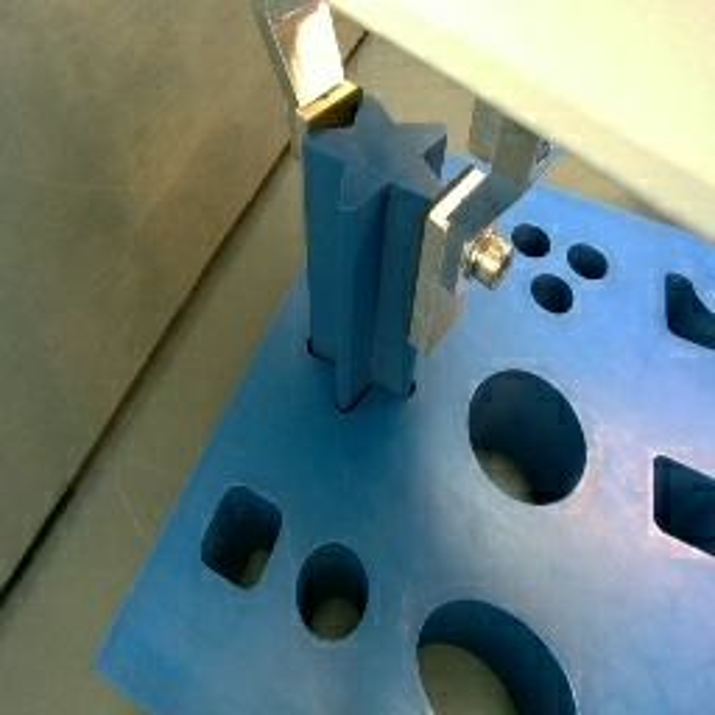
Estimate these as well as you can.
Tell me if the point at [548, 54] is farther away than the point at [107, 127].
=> no
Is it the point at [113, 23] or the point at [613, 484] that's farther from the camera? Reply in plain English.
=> The point at [113, 23].
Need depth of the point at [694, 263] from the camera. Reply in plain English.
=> I'd estimate 0.206 metres.
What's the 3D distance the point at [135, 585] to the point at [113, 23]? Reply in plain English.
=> About 0.221 metres, straight-line.
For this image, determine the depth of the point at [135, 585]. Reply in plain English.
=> 0.137 metres or so.
